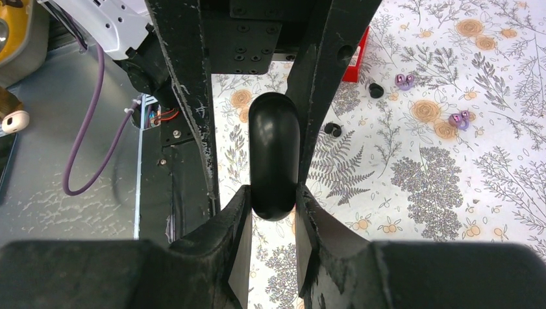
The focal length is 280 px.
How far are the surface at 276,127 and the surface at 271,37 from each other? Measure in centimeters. They're about 5.7 cm apart.
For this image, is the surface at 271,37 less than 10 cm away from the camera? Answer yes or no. no
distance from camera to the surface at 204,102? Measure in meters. Approximately 0.127 m.
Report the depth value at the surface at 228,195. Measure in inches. The surface at 228,195 sits about 17.1 in away.
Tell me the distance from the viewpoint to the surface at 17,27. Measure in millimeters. The camera is 667 mm from the surface at 17,27.
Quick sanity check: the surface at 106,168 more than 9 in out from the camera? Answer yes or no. yes
